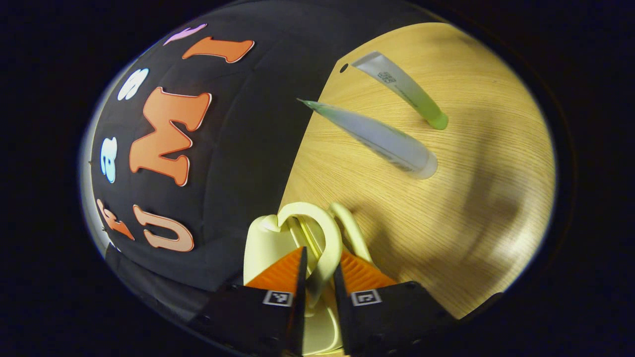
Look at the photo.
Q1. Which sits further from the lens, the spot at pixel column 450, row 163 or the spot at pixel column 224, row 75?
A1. the spot at pixel column 224, row 75

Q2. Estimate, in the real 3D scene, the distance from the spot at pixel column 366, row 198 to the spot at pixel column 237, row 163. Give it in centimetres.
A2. 48.1 cm

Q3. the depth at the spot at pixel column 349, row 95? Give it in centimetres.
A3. 38.2 cm

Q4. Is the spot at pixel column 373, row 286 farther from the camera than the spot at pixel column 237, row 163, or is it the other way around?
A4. the spot at pixel column 237, row 163

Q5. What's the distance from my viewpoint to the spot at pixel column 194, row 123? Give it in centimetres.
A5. 39.3 cm

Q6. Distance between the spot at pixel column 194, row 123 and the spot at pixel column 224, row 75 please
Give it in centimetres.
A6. 23.1 cm

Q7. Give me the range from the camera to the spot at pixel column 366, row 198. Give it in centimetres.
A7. 25.7 cm

